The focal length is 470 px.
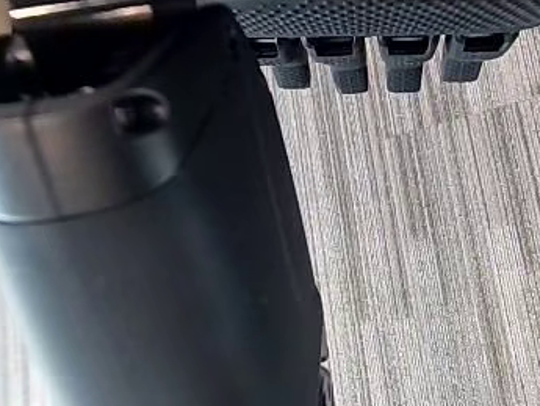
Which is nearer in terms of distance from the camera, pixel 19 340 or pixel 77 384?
pixel 77 384

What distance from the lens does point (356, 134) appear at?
68.2cm

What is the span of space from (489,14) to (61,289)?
65mm

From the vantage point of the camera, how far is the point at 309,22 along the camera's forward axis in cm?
6.2

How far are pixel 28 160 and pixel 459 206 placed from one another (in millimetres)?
606

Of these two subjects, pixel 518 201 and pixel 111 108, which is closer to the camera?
pixel 111 108

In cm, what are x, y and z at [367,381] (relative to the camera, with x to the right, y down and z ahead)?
(13.5, 24.5, 66.5)

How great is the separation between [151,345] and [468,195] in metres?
0.59

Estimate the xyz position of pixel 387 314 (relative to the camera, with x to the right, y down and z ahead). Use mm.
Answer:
(161, 152, 648)

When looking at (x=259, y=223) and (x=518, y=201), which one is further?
(x=518, y=201)

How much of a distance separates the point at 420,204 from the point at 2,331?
0.97 metres

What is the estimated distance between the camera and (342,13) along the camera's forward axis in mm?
58

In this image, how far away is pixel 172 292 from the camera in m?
0.05

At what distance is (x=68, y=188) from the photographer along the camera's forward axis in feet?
0.15

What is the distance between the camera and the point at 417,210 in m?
0.62

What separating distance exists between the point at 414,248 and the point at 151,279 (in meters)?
0.61

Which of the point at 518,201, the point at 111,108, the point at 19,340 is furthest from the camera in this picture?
the point at 19,340

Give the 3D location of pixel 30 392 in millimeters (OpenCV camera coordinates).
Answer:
(-465, 371, 1080)

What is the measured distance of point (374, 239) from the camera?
0.66 m

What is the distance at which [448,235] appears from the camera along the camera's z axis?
59.8 cm

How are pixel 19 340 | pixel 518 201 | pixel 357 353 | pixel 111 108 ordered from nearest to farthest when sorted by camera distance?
pixel 111 108
pixel 518 201
pixel 357 353
pixel 19 340

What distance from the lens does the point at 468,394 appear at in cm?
58.3

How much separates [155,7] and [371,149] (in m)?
0.64
